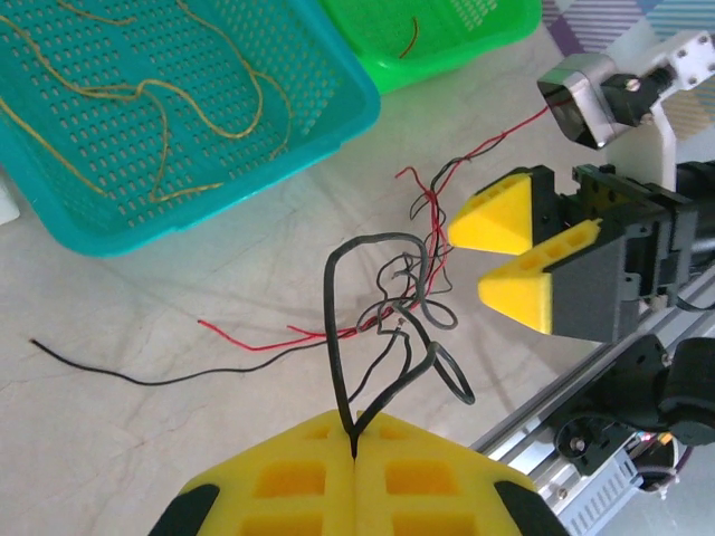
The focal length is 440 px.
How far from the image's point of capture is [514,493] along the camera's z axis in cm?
6.1

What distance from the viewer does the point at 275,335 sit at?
38.9 centimetres

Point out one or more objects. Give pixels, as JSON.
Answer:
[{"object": "black strand", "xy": [331, 335]}, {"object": "teal basket", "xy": [257, 168]}]

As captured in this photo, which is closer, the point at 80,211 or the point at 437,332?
the point at 80,211

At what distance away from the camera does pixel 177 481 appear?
334mm

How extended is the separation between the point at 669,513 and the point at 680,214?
45.7cm

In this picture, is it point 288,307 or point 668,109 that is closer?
point 288,307

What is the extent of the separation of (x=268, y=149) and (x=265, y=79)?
71 millimetres

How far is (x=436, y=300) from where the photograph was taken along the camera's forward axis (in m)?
0.452

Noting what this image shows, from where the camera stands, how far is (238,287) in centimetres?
38.9

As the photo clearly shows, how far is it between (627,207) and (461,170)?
0.314 m

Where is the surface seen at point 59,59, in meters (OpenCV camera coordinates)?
(-0.259, -0.186, 0.385)

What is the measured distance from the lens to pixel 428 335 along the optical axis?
1.429 ft

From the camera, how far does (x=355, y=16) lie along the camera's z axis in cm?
51.2

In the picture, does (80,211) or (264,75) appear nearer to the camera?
(80,211)

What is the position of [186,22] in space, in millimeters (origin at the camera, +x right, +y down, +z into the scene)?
(-165, -246, 434)

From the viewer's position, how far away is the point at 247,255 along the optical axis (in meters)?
0.399

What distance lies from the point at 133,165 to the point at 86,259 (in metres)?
0.091
